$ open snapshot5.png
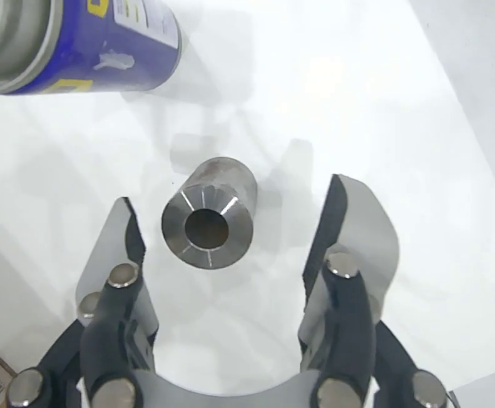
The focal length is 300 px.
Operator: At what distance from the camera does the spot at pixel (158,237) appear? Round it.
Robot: around 19 centimetres
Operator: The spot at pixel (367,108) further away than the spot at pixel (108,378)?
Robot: yes
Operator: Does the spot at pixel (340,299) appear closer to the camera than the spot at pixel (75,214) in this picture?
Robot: yes
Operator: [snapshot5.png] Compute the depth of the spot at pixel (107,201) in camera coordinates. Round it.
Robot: around 18 centimetres
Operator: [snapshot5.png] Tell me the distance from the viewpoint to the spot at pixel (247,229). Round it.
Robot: around 11 centimetres
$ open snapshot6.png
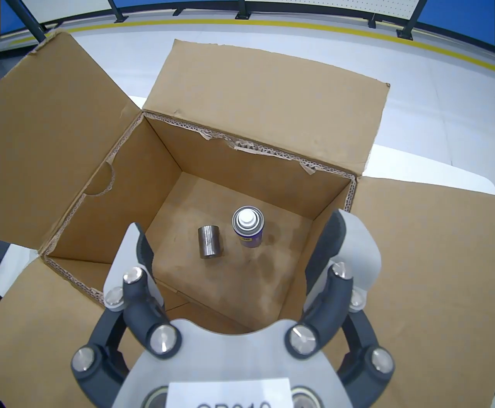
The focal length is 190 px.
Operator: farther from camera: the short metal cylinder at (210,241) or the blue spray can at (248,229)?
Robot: the short metal cylinder
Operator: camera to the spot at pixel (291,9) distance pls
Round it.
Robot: around 153 centimetres
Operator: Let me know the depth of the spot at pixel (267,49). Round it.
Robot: around 141 centimetres
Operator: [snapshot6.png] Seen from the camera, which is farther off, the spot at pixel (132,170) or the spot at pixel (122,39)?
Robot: the spot at pixel (122,39)
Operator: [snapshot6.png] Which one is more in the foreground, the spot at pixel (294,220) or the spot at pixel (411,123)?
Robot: the spot at pixel (294,220)
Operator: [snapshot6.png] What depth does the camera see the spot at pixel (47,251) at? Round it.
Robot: around 21 centimetres
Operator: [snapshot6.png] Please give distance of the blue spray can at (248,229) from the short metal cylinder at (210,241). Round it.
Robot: around 10 centimetres
